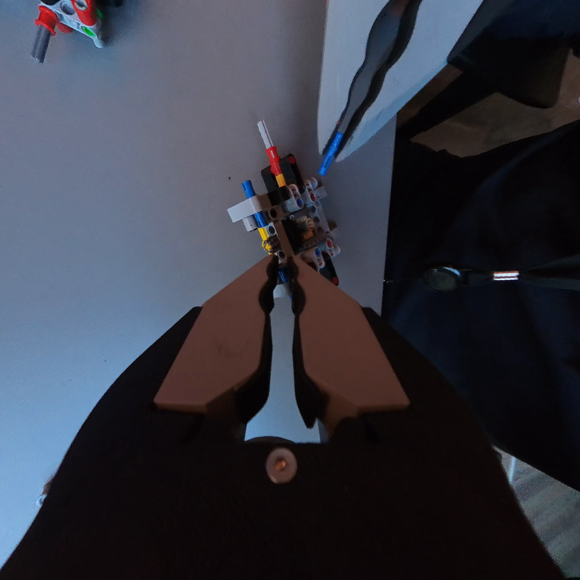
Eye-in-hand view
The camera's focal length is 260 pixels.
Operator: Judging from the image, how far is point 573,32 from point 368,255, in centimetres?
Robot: approximately 28.5 centimetres
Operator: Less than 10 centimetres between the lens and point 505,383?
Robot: no
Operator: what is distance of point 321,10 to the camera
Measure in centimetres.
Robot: approximately 17.9 centimetres
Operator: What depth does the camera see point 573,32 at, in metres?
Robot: approximately 0.243 metres
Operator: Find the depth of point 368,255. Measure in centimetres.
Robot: approximately 22.6 centimetres
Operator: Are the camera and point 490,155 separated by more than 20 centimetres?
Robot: yes
